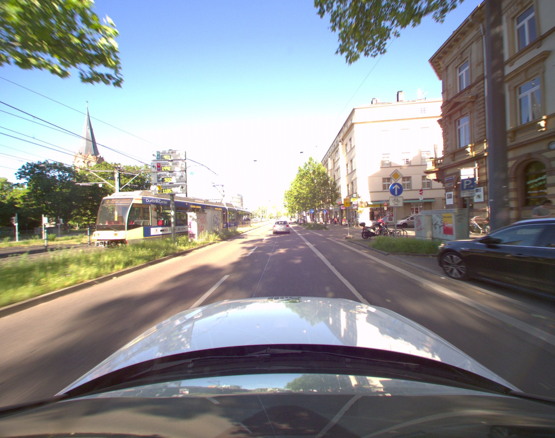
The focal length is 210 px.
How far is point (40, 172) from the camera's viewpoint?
36369 mm

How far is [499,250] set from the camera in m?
3.93

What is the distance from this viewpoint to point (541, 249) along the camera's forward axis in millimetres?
3305

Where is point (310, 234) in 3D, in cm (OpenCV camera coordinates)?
(274, 160, 1956)

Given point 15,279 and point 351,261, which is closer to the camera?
point 15,279

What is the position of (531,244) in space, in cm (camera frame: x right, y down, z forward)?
(415, 44, 344)

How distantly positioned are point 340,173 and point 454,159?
21.8 meters

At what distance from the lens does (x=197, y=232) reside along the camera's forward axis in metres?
12.0

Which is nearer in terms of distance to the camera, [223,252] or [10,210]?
[223,252]

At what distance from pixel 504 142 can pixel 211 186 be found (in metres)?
22.8

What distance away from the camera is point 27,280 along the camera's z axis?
4.36 m

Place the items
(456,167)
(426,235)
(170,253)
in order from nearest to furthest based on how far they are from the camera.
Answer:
1. (170,253)
2. (426,235)
3. (456,167)

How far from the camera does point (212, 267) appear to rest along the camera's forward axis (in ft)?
21.5

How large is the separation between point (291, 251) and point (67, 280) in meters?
7.21

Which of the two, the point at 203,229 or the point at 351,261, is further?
the point at 203,229

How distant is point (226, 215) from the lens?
2308 cm

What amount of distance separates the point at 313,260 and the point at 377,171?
2685 cm

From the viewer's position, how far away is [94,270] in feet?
17.4

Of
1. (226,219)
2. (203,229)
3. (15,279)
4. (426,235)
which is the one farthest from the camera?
(226,219)

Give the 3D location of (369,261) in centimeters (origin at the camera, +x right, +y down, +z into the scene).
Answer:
(303, 147, 716)

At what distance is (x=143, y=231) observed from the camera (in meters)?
11.6

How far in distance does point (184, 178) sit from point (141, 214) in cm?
344

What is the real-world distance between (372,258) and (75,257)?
9.77m
